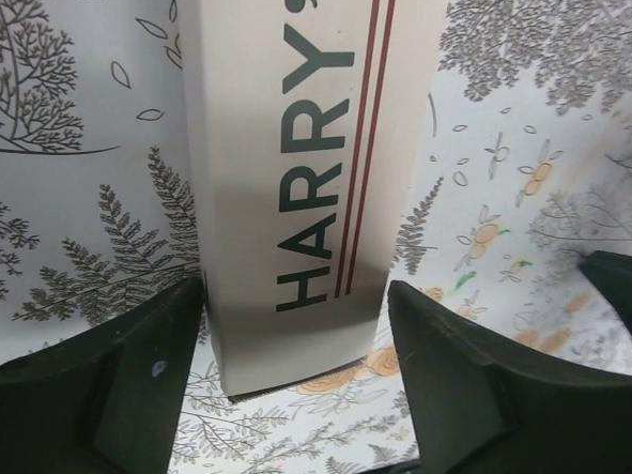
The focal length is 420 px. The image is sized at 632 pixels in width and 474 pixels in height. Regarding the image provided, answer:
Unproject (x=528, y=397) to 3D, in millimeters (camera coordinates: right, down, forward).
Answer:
(30, 23, 60)

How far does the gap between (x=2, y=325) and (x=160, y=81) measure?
92 mm

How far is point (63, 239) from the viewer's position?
12.1cm

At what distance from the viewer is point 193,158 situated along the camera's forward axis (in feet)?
0.370

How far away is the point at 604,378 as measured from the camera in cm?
6.9

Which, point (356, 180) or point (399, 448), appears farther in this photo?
point (399, 448)

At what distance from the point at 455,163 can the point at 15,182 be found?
0.150 metres

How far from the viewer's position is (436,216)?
182 millimetres

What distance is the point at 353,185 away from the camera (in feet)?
0.370

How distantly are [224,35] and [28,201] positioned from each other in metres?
0.074

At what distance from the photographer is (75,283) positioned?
0.130 metres

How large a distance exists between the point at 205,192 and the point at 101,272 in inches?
2.17

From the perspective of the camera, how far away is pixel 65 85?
0.101 metres

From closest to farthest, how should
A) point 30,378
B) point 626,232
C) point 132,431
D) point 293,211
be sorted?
point 30,378 → point 132,431 → point 293,211 → point 626,232

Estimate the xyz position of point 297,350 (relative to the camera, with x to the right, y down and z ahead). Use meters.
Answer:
(-0.006, 0.038, 0.139)

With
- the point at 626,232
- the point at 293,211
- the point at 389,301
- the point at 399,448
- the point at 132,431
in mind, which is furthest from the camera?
the point at 399,448

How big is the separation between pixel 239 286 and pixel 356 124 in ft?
0.173

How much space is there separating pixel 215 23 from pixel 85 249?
82 millimetres

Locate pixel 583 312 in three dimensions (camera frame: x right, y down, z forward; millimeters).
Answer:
(187, 53, 299)

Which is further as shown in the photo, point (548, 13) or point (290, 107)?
point (548, 13)

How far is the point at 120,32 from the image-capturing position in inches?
3.92

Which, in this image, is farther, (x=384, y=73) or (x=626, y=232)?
(x=626, y=232)

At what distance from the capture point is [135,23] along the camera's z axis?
0.100m
